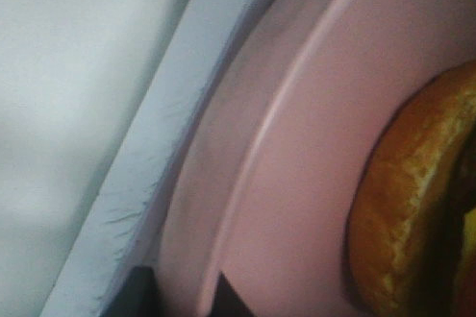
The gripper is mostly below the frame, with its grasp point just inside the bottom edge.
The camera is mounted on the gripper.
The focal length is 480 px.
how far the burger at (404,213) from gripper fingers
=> 8.1cm
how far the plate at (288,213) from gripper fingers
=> 4.9cm
